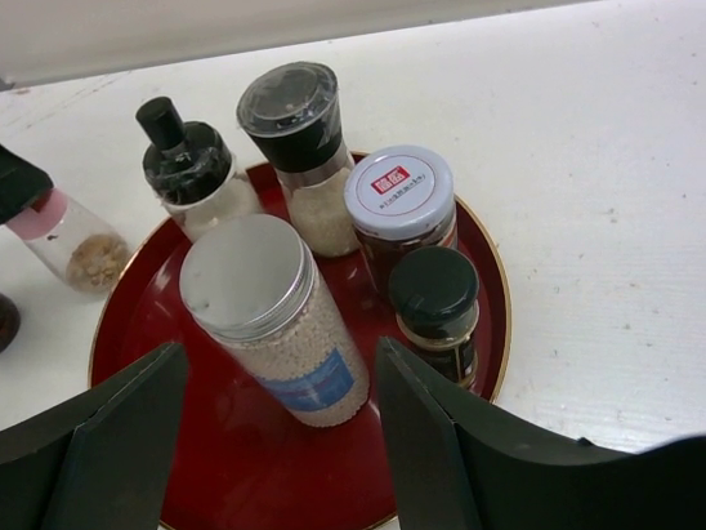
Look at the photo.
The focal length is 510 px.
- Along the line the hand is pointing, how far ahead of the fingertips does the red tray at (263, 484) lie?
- Approx. 0.028 meters.
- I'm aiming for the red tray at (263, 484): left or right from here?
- That's left.
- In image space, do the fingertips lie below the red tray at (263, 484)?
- No.
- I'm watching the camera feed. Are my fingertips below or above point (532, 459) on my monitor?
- In the picture, the fingertips are above point (532, 459).
